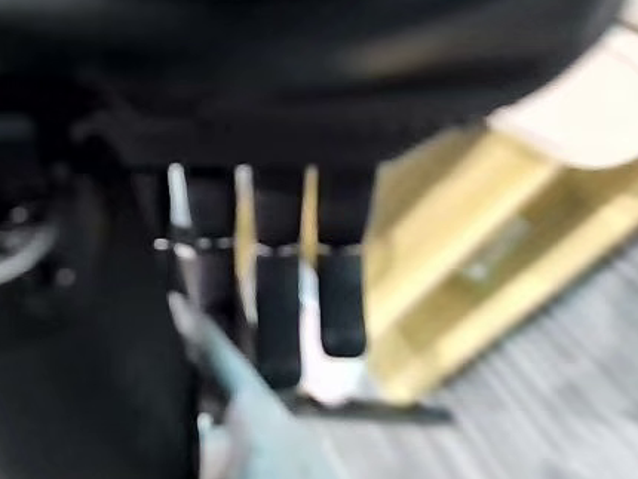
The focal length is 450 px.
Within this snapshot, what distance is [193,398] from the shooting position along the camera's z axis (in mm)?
86

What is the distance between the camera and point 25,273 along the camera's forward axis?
5.1 cm

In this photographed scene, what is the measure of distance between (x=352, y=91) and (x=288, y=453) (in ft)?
0.21

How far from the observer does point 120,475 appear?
0.237 ft

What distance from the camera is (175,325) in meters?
0.08

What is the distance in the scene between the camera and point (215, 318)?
0.12m

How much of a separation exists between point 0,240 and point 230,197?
0.254 ft

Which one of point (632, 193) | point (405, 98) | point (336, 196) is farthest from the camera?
point (632, 193)

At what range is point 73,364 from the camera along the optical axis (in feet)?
0.19

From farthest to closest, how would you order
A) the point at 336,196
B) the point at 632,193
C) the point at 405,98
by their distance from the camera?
the point at 632,193 > the point at 336,196 > the point at 405,98

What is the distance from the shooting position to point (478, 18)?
51 mm

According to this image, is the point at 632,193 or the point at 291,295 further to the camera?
the point at 632,193

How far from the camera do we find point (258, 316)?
0.12 meters

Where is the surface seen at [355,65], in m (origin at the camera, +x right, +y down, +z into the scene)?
(0.004, -0.020, 0.053)

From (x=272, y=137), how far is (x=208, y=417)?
0.06 metres

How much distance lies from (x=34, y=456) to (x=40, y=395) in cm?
1.3

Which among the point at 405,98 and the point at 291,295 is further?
the point at 291,295

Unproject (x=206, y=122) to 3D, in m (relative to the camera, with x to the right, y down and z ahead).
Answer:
(-0.015, -0.016, 0.060)

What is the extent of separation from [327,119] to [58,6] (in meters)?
0.03

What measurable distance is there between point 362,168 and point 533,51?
5.0 centimetres

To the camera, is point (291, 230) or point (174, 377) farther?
point (291, 230)

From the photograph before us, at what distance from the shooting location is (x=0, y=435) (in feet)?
0.20

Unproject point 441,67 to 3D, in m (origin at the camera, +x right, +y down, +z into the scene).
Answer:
(0.014, -0.020, 0.056)
